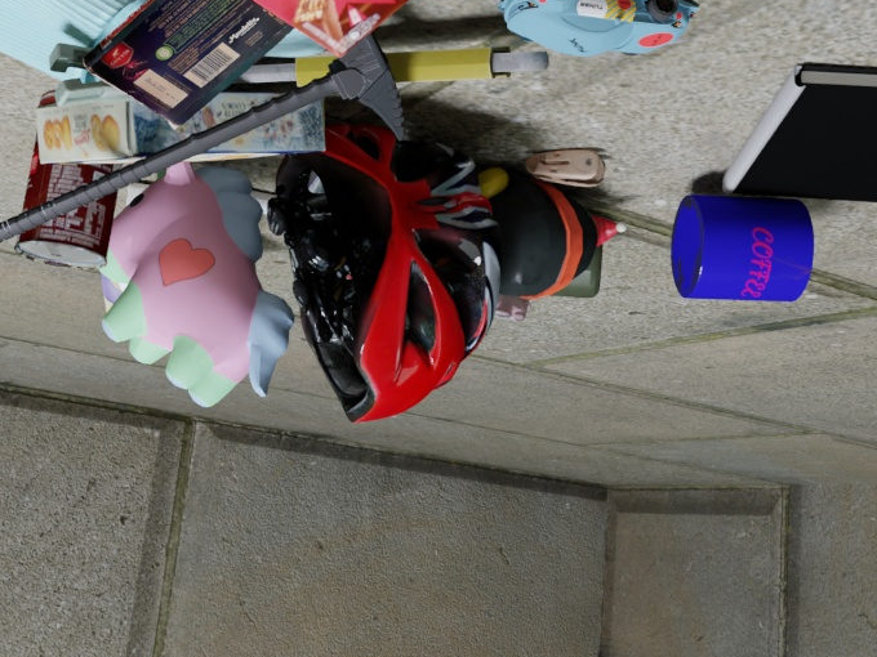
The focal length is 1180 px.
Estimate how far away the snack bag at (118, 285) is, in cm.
123.8
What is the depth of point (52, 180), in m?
0.864
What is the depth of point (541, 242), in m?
0.916
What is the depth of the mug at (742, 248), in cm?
92.2
